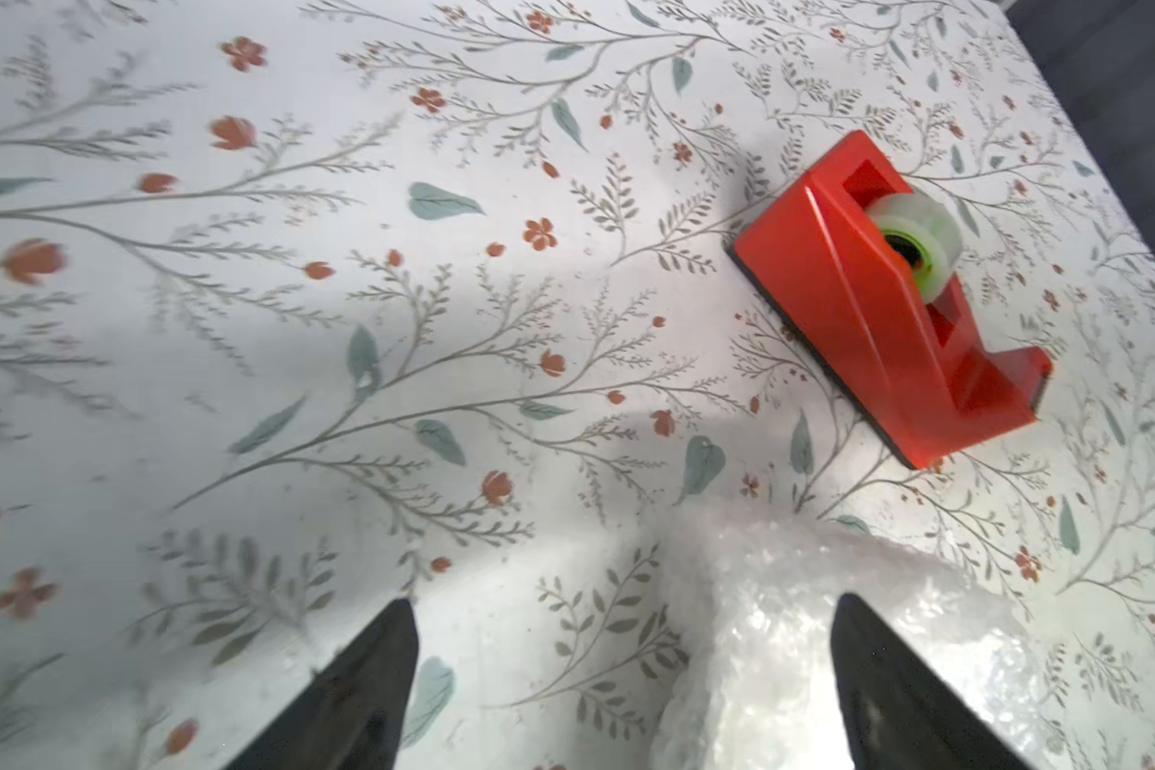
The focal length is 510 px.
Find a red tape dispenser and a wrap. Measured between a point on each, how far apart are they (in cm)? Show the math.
Red tape dispenser: pixel (863, 319), depth ~ 24.6 cm
Wrap: pixel (784, 666), depth ~ 14.7 cm
Gap across the image ~ 11.9 cm
Depth gap = 24.6 - 14.7 = 9.9 cm
Straight-line distance = sqrt(gap across the image**2 + depth gap**2) = sqrt(11.9**2 + 9.9**2) = 15.5 cm
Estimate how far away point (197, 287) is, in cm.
18.2
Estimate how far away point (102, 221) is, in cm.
17.8
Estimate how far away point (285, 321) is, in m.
0.188
